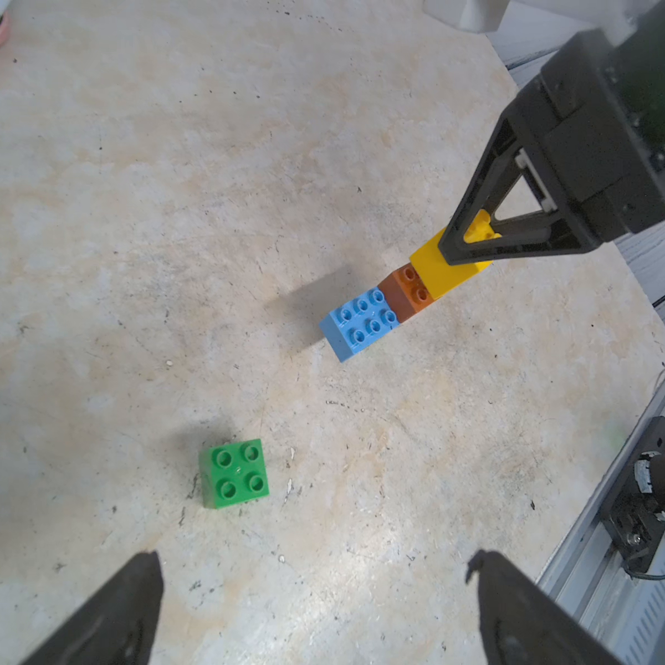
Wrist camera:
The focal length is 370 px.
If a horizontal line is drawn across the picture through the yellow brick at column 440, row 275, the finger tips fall below it.
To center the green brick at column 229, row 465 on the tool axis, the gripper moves 4.4 centimetres to the left and 6.0 centimetres down.
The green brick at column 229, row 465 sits 12.2 centimetres from the gripper's fingertips.
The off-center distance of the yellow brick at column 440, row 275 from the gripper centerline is 8.4 centimetres to the right.
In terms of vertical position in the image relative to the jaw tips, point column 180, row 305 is further up.
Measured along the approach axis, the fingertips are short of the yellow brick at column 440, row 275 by 16.7 centimetres.
